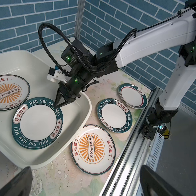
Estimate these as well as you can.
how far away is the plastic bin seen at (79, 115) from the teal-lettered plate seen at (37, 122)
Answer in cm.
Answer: 17.4
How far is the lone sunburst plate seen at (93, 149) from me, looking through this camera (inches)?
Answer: 16.8
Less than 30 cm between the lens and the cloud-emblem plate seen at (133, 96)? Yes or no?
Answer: No.
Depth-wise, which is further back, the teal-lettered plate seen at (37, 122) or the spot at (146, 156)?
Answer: spot at (146, 156)
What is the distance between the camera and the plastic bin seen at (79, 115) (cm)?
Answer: 47.9
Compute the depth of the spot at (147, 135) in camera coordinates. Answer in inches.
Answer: 21.5
